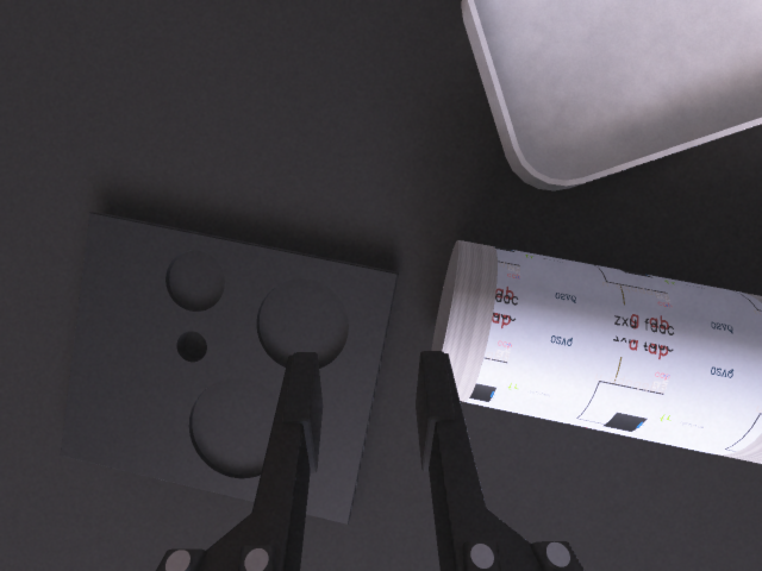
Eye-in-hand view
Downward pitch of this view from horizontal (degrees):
83
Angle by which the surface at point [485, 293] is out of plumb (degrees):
61
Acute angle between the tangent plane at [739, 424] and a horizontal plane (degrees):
22
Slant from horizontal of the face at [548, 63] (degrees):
0
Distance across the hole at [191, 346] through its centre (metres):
0.016
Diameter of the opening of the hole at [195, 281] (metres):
0.031
